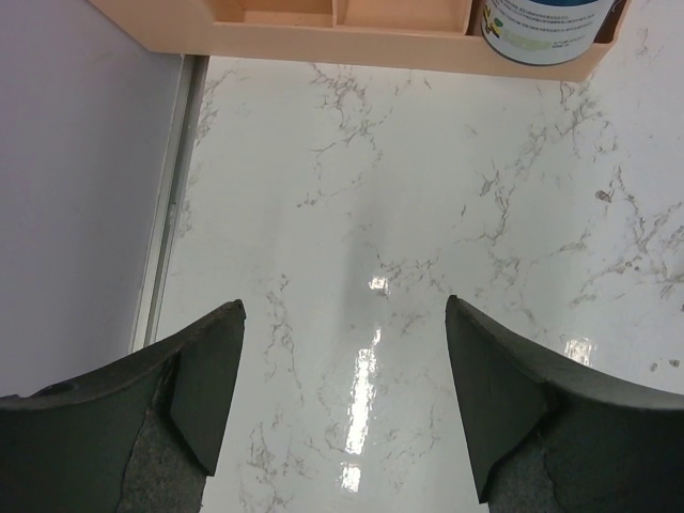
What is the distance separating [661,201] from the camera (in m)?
0.259

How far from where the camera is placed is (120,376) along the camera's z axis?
0.082 meters

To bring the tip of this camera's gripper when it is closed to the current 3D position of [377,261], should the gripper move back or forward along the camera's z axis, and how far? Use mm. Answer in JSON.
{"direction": "forward", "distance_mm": 139}

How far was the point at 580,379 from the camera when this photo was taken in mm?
77

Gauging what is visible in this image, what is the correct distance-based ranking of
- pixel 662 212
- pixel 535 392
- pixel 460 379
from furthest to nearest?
1. pixel 662 212
2. pixel 460 379
3. pixel 535 392

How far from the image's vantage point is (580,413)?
0.203 feet

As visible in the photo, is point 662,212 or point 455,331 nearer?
point 455,331

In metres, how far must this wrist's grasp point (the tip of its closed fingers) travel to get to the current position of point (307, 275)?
0.149

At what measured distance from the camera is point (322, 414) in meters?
0.288

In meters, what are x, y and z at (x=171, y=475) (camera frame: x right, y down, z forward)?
(-0.038, 0.046, 0.089)

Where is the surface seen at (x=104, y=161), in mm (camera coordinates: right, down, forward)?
(-179, -70, 305)

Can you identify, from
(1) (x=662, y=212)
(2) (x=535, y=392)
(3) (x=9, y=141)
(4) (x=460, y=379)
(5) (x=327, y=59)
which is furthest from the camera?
(5) (x=327, y=59)

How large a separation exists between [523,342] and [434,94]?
230mm

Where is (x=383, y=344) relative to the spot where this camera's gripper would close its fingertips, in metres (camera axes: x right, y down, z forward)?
(0.025, 0.040, 0.135)

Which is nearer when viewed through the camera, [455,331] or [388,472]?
[455,331]

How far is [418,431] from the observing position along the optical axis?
277 mm

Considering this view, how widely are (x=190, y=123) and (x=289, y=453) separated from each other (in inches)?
10.01

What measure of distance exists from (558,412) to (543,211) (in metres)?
0.229

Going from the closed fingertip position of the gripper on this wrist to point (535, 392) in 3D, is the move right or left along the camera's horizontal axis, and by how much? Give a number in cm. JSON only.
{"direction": "right", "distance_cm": 3.6}

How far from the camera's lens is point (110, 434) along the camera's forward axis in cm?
6.7

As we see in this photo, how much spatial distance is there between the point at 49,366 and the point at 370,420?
223mm

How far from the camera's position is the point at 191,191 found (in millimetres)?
315

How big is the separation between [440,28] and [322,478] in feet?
1.008

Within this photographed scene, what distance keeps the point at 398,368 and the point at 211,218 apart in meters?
0.173

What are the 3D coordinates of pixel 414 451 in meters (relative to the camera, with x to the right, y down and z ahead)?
(0.044, 0.128, 0.277)

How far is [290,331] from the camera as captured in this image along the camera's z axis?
0.296 meters

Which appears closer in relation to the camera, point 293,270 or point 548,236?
point 548,236
